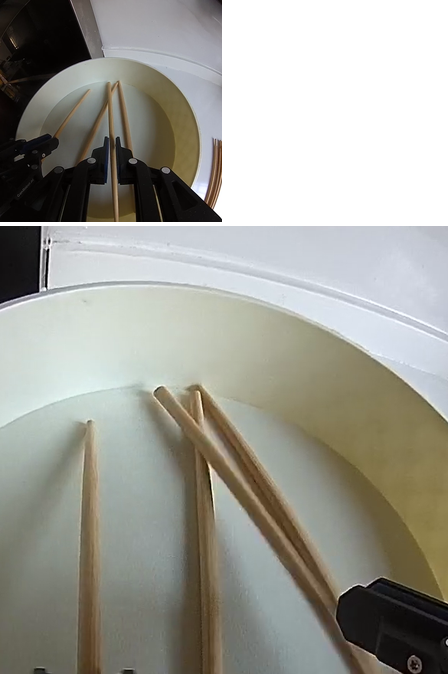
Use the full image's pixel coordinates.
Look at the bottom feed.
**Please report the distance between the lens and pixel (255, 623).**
173 millimeters

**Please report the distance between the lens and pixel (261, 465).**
220 millimeters

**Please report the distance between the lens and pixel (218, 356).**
231 millimeters

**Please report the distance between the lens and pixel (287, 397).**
245 millimeters

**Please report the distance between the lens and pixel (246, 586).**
181 millimeters

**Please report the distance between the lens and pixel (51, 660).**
136 millimeters

